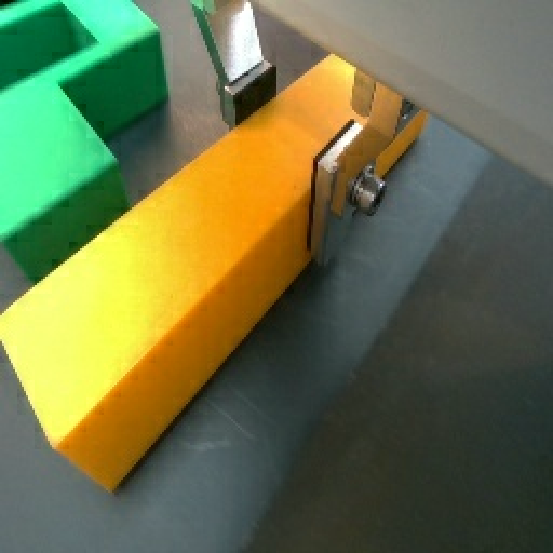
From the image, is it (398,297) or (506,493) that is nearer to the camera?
(506,493)

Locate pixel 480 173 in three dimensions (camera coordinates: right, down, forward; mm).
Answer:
(117, -43, 185)

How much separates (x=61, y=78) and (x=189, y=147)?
0.061 m

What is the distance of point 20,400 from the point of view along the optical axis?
12.1 cm

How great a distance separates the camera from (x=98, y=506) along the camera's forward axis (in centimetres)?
10.8

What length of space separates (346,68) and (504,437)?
130 millimetres

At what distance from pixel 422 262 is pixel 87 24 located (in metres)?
0.189

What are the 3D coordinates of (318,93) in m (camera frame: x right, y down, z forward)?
(0.021, -0.058, 0.143)

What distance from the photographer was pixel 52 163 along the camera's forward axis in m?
0.129

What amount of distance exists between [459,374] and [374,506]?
54mm

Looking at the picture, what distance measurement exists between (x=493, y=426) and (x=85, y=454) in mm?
137

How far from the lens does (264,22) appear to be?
23.8cm

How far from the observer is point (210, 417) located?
122 millimetres

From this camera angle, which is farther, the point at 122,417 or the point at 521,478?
the point at 521,478

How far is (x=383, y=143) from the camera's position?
0.102 metres

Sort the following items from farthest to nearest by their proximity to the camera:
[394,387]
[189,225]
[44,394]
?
[394,387], [189,225], [44,394]

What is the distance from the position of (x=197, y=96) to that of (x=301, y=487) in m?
0.167

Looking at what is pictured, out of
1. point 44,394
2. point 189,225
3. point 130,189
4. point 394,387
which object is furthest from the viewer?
point 130,189

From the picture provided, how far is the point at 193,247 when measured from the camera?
0.343ft

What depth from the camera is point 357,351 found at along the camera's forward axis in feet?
0.447

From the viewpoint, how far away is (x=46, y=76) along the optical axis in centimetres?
15.1

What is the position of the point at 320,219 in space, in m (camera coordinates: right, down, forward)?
(0.018, -0.015, 0.120)

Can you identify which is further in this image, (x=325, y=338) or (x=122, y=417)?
(x=325, y=338)
